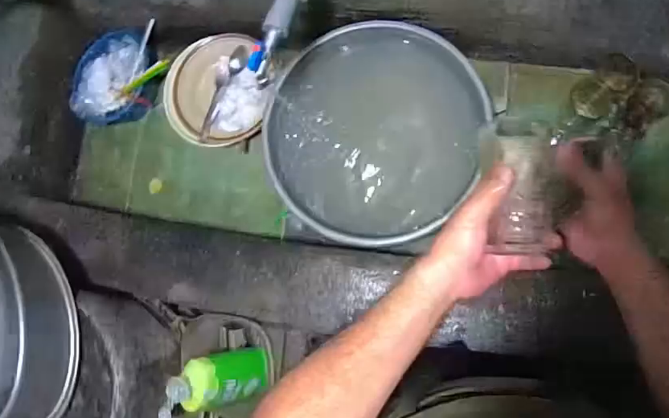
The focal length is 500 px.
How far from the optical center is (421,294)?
449 millimetres

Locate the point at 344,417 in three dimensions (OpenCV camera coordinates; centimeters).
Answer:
(0.2, 17.7, 39.6)

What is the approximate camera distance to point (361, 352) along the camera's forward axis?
42.2 cm

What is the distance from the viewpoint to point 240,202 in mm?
1024

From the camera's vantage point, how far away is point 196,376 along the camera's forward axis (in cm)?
67.9

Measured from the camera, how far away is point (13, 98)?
85.9 centimetres

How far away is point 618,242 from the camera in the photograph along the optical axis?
0.401 m

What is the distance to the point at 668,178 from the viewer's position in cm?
82.3

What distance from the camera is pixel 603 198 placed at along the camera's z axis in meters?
0.401

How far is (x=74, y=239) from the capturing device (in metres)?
0.847

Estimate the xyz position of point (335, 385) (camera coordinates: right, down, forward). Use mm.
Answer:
(-4, 148, 400)
